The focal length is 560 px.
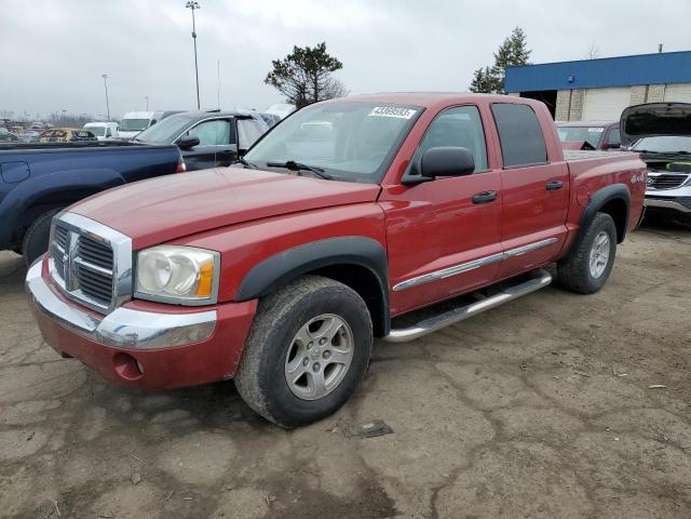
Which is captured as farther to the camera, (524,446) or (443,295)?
(443,295)

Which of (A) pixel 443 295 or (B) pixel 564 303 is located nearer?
(A) pixel 443 295

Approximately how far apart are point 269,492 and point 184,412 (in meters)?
0.87

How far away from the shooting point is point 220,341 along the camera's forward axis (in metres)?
2.54

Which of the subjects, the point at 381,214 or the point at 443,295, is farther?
the point at 443,295

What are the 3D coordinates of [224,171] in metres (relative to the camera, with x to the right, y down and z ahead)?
(-0.81, -0.59, 3.72)

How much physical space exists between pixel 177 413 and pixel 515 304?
3219 millimetres

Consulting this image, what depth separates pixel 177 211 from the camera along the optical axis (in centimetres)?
273

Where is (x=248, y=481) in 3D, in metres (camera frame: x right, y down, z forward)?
(-0.44, 1.02, 2.57)

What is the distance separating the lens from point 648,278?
6.10 metres

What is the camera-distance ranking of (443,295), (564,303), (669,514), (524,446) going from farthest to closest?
1. (564,303)
2. (443,295)
3. (524,446)
4. (669,514)

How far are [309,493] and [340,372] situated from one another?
740 mm

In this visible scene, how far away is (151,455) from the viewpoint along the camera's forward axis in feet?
9.00

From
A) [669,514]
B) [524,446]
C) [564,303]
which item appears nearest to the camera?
[669,514]

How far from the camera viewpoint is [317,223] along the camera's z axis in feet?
9.41

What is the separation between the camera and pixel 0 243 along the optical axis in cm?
476

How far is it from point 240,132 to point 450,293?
5.51 metres

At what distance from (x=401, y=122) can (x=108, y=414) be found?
2441 mm

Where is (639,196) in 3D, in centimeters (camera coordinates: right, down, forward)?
(301, -65, 571)

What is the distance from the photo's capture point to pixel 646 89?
30.5 m

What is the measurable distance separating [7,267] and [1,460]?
4173 millimetres

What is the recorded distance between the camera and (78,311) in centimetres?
275

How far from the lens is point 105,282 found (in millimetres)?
2637
